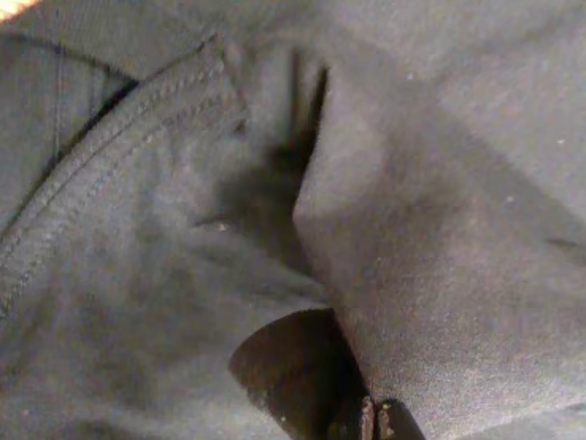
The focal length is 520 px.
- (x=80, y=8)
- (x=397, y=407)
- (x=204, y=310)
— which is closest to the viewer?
(x=397, y=407)

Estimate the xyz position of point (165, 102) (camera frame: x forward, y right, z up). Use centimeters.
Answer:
(15.7, -3.5, 3.4)

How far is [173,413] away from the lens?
0.18 m

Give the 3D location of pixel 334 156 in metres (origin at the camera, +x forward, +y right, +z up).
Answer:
(0.162, 0.013, 0.020)

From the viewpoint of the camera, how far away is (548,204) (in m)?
0.19

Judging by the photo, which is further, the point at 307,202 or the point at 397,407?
the point at 307,202

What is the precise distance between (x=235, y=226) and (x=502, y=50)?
11.2 centimetres

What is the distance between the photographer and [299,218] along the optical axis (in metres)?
0.16

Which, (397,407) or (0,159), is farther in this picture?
(0,159)

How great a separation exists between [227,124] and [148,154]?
0.080 feet

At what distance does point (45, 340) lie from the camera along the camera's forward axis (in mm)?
169

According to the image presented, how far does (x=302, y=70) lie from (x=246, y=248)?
0.06 meters

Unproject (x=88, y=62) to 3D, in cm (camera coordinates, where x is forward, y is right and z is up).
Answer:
(15.6, -5.6, 4.4)

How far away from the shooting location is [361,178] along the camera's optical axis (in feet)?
0.53

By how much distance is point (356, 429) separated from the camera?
0.250 feet

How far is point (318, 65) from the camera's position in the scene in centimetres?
16.4

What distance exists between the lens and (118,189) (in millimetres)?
162

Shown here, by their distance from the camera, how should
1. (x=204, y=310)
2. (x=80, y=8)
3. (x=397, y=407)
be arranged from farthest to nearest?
(x=204, y=310)
(x=80, y=8)
(x=397, y=407)

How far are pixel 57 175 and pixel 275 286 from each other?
2.83 inches

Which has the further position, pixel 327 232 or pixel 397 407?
pixel 327 232

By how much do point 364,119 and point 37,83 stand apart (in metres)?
0.09

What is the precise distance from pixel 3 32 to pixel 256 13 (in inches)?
2.63

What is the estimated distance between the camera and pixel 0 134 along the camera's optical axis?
0.16m
